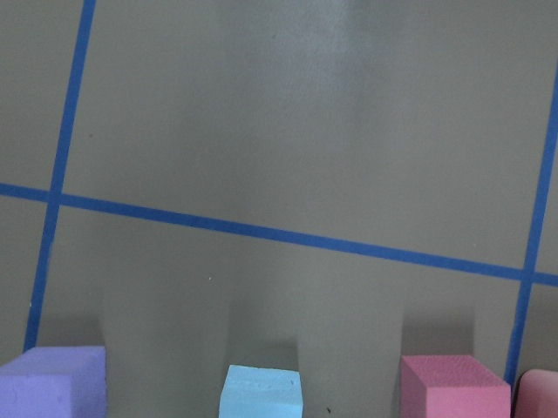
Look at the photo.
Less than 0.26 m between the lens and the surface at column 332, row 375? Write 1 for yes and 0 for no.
0

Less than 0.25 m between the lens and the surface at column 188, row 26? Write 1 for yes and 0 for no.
0

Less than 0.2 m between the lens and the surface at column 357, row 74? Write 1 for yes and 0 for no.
0

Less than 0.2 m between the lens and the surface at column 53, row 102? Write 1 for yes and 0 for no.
0

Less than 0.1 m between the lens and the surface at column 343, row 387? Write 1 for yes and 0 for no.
0

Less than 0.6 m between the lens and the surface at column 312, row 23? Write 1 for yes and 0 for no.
1

